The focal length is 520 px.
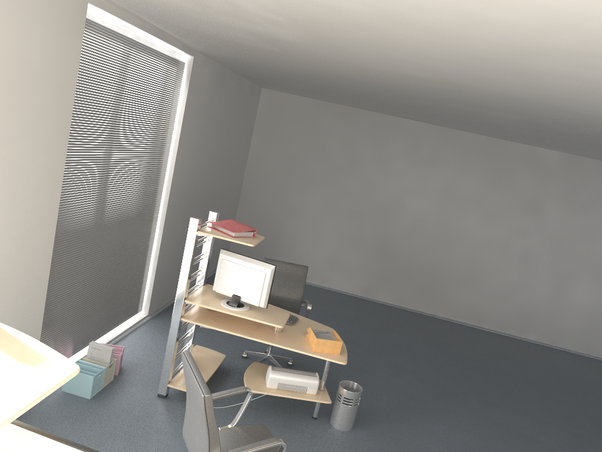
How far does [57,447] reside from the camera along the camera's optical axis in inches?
63.0

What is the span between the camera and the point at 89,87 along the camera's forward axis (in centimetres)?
385

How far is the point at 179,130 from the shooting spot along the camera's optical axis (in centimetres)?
557

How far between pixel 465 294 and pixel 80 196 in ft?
20.7

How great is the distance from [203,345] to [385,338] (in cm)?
264

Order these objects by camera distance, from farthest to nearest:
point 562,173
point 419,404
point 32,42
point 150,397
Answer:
point 562,173, point 419,404, point 150,397, point 32,42

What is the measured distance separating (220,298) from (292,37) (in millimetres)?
2210

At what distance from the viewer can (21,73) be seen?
3029 mm

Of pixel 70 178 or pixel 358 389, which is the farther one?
pixel 358 389

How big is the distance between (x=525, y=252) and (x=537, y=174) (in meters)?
1.22

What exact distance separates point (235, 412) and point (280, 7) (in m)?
3.24

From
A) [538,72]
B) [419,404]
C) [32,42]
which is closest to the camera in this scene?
[538,72]

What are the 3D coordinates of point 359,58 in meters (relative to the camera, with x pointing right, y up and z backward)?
(0.41, 1.18, -3.69)

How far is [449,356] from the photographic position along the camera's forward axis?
689 cm

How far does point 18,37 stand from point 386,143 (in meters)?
6.12

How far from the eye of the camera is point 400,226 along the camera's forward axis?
843cm

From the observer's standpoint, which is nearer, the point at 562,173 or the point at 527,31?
the point at 527,31

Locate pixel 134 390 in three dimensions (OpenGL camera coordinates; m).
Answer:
(-1.41, -1.39, -4.41)

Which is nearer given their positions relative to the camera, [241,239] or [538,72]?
[538,72]

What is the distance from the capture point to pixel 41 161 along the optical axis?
11.2 ft

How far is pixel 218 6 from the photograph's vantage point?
2999mm

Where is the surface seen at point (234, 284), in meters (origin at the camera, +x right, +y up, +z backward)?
(-0.55, -0.49, -4.36)

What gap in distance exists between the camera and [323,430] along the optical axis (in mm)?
4448
